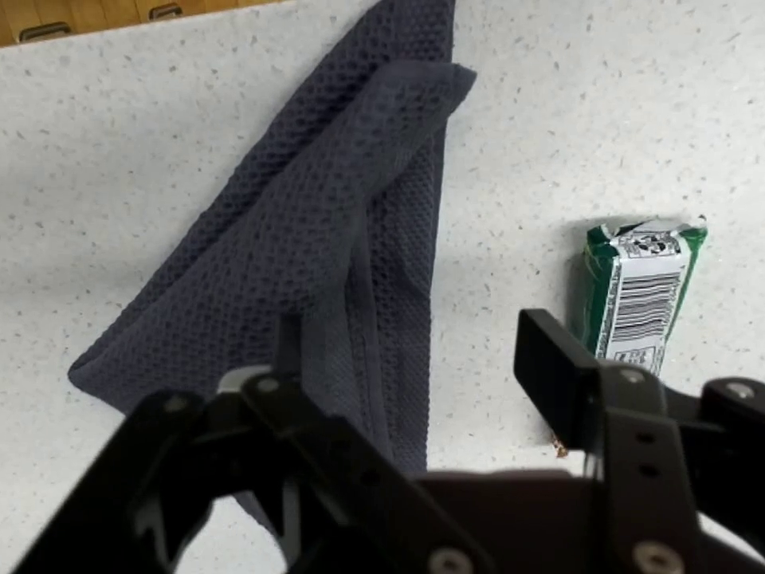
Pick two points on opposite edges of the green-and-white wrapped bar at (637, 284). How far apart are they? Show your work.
Actual size ≈ 4.3 cm
Edge pixels: (585, 269), (683, 298)
Apparent size = √((683 - 585)² + (298 - 269)²) = 102 px
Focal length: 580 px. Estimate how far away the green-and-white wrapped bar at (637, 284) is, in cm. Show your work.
Depth = focal length × actual size / apparent size = 580 × 4.3 / 102 = 24.5 cm
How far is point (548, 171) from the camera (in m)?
0.248
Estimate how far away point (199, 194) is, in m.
0.256
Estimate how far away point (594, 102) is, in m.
0.234
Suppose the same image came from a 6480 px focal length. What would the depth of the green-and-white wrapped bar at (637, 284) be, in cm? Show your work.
Depth = focal length × actual size / apparent size = 6480 × 4.3 / 102 = 273.2 cm
